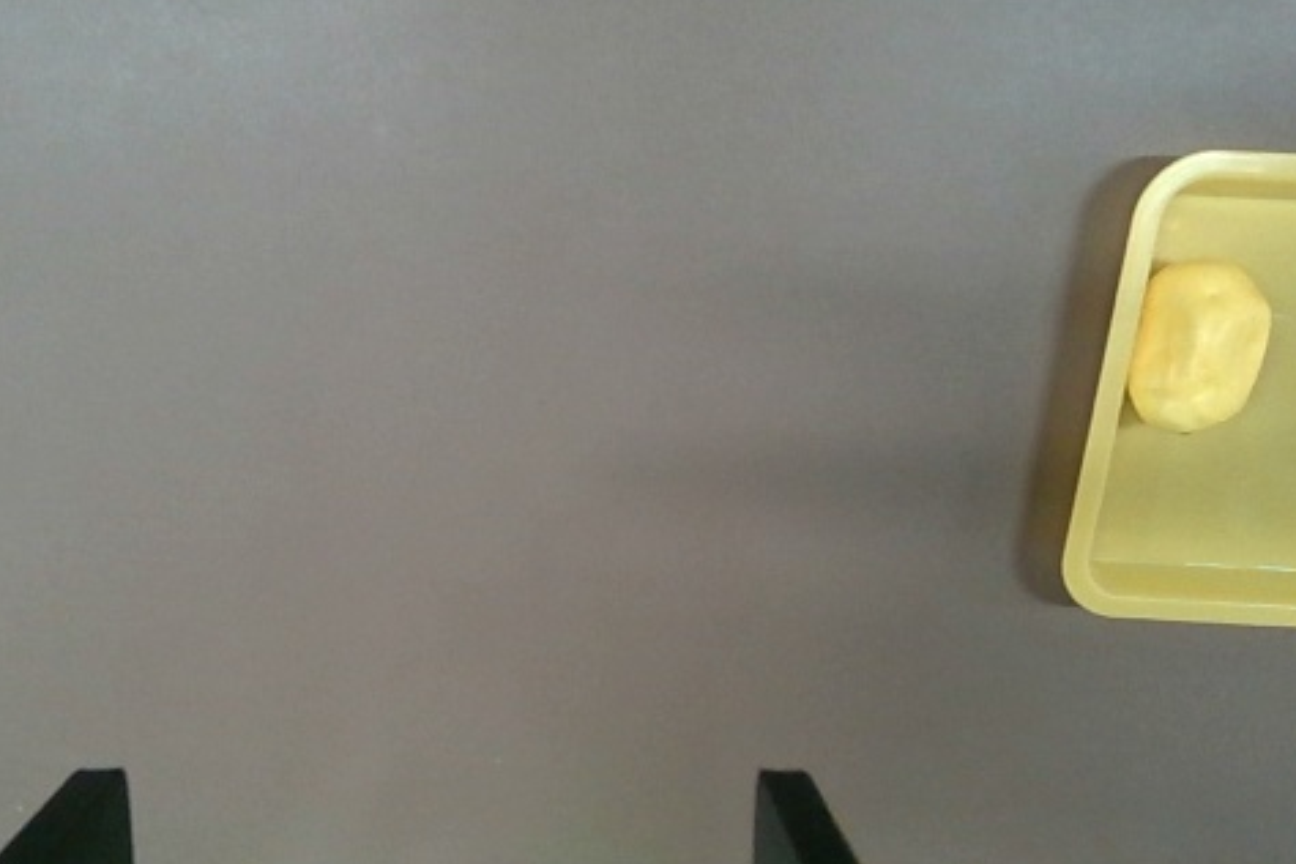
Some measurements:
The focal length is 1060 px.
Physically, the potato is about 9.0 cm in length.
The straight-line distance between the potato near x=1201, y=345 and the tray near x=1105, y=567 is 14.3 cm.
